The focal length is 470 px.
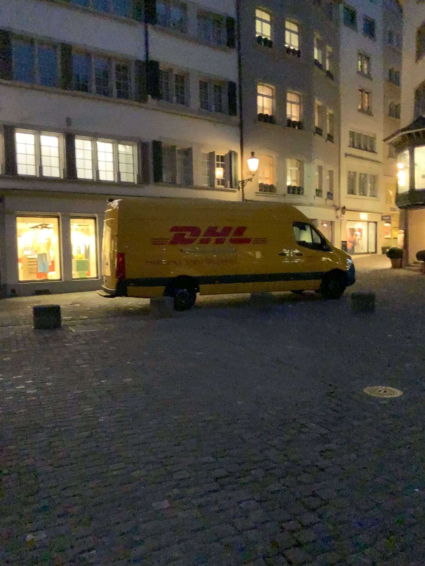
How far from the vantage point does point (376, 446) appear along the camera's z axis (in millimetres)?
3041

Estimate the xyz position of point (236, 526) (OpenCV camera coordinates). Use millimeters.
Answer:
(121, 1196, 2246)

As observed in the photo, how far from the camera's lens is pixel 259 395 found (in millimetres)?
4184

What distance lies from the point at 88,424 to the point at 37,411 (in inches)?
24.3

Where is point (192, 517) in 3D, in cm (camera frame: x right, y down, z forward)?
(-9, 119, 232)

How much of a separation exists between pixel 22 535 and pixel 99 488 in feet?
1.59

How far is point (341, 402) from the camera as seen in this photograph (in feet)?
12.8

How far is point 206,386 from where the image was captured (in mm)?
4504

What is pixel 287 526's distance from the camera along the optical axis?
7.33 feet

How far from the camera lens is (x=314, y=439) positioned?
318 centimetres

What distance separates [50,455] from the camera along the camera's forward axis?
308 centimetres

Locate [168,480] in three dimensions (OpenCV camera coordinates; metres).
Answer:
(-0.25, 1.17, 2.69)

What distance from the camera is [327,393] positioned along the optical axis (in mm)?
4152

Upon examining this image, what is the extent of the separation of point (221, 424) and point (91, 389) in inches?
61.9

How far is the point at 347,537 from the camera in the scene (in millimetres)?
2143
